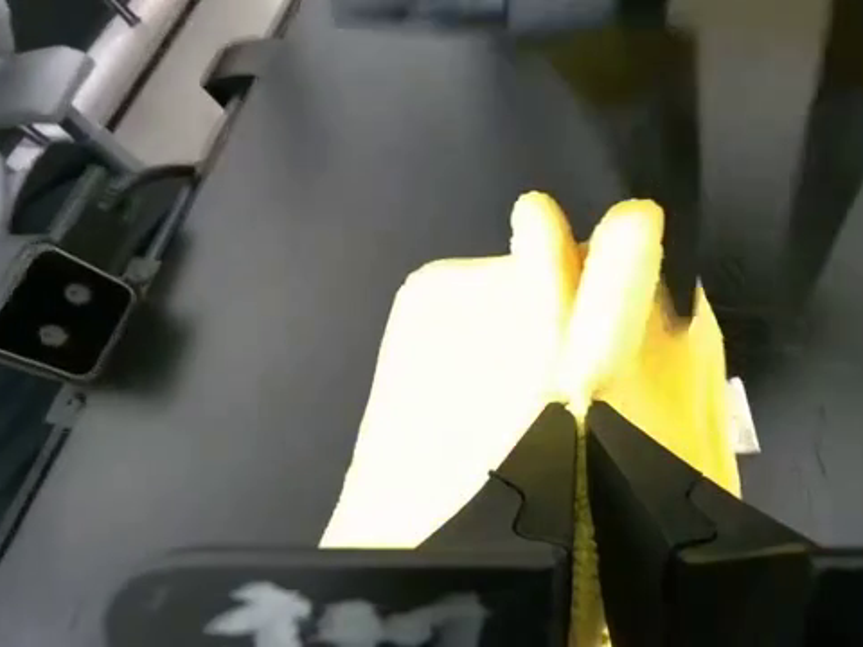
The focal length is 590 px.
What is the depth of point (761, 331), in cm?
17.5
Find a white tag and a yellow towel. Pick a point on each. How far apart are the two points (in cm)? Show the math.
White tag: pixel (741, 425), depth ≈ 16.5 cm
Yellow towel: pixel (466, 365), depth ≈ 14.7 cm
Gap across the image ≈ 7.8 cm
Depth gap = 16.5 - 14.7 = 1.8 cm
Distance = sqrt(gap across the image^2 + depth gap^2) = sqrt(7.8^2 + 1.8^2) = 8.0 cm
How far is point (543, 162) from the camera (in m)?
0.22
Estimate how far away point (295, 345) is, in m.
0.22
